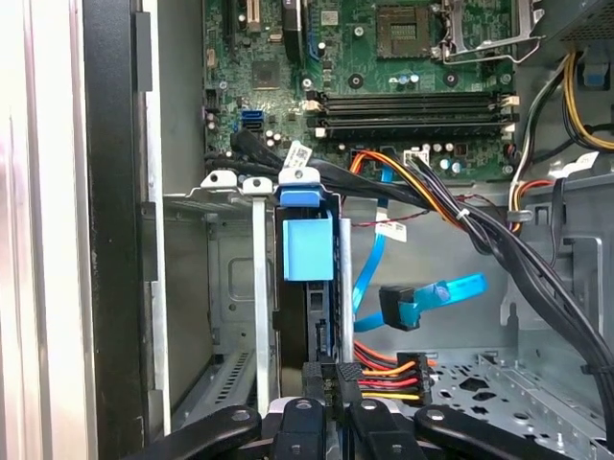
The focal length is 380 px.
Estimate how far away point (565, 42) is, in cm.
26.9
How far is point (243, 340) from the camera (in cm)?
31.7
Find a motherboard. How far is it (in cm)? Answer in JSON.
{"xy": [342, 77], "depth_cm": 30.0}
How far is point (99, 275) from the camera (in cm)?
14.6
